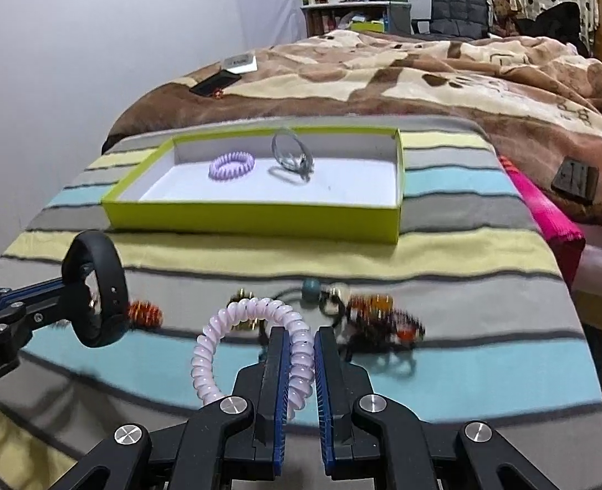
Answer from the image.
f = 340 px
Give me the range from the camera to the surface at (462,195).
Somewhere near 27.7 centimeters.
Depth reading at the surface at (317,273)?
I'd say 23.2 centimeters.
quick q: the surface at (343,303) farther from cam than the surface at (262,171)? Answer yes or no.
No
The surface at (254,403) is less than 4.8 centimeters from camera, true? Answer yes or no.
No
Tell me the distance between the camera and the surface at (495,271).
Somewhere near 20.8 centimeters.
